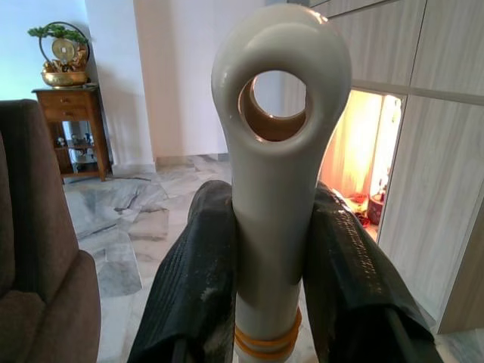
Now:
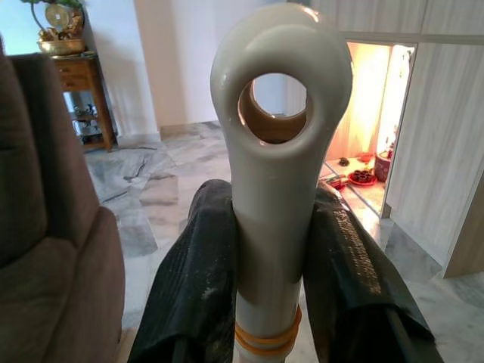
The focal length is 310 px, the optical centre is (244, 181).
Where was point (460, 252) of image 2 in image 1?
[453, 308]
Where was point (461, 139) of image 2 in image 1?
[451, 192]
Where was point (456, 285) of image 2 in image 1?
[450, 342]
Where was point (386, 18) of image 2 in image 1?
[377, 68]
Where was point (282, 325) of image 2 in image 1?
on the gripper
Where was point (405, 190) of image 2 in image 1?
[397, 237]
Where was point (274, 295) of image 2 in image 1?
on the gripper
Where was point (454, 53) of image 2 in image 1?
[442, 107]
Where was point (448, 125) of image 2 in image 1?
[438, 176]
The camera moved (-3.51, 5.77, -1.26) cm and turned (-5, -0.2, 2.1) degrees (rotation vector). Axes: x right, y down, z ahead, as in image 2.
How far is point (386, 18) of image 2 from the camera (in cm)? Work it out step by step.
Match in image 1: (377, 68)
Lens distortion: small
Without the rotation = (377, 68) rotated by (5, 0.2, -2.1) degrees = (378, 31)
Disparity in y = 31 − 18 = 13 px
Pixels from centre = 31 − 181 = -150 px
Depth = (focal length × move down − pixels from centre × move ahead) / disparity = (310 × 5.77 − (-150) × (-1.26)) / 13 = (1788.7 − 189) / 13 = 1599.7 / 13 = 123.1 cm
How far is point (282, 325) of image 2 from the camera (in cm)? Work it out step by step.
Match in image 1: it moves with the camera, so can't triangulate
Depth ≈ 9.7 cm
